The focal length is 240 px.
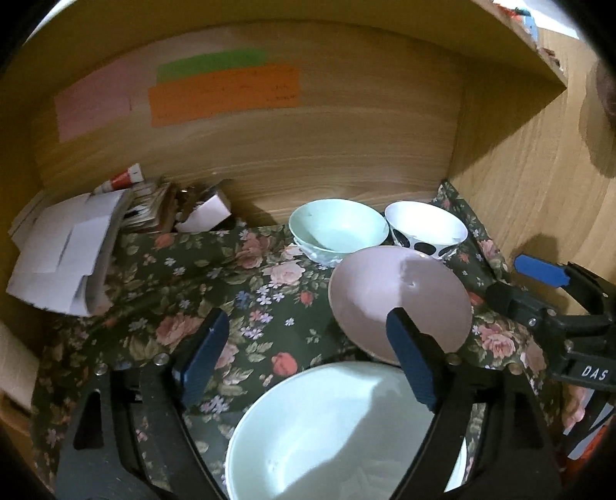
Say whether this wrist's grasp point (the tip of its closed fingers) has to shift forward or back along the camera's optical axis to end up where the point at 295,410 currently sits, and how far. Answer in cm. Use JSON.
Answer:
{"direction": "forward", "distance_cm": 3.4}

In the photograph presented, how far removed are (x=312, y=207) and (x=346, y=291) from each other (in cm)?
18.0

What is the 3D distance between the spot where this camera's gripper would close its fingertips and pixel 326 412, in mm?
117

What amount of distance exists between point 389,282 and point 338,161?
0.665 feet

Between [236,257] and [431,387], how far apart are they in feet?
0.905

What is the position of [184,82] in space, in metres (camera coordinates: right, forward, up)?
(-0.160, 0.216, 0.213)

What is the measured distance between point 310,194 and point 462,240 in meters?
0.253

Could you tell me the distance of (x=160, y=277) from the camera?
9.38 inches

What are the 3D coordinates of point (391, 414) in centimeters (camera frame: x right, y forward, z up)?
(7.3, 16.0, -14.7)

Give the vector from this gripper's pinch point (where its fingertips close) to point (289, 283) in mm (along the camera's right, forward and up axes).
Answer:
(-24, 170, -11)

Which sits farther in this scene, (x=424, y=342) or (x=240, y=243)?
(x=240, y=243)

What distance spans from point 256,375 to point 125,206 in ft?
0.767

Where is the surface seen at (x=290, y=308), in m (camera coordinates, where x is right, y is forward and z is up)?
(-0.021, 0.271, -0.071)

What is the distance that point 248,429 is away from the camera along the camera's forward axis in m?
0.139

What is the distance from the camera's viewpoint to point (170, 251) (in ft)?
0.769

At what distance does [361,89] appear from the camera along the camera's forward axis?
0.931 feet

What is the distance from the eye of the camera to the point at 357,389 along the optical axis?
0.583 ft

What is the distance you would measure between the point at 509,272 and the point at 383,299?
0.247 metres

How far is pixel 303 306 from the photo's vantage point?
0.272 meters

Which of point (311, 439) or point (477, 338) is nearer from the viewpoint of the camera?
point (311, 439)

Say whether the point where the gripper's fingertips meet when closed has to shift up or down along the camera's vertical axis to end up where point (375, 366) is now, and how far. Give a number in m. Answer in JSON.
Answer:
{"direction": "down", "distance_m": 0.069}

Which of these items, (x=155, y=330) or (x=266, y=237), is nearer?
(x=155, y=330)

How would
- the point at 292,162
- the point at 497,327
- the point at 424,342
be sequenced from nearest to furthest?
the point at 424,342 → the point at 497,327 → the point at 292,162

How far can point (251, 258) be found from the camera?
32.5 cm

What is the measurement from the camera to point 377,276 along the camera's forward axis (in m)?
0.274

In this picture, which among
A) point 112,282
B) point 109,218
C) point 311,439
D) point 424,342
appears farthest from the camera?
point 112,282

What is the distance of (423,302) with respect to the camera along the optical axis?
0.838 feet
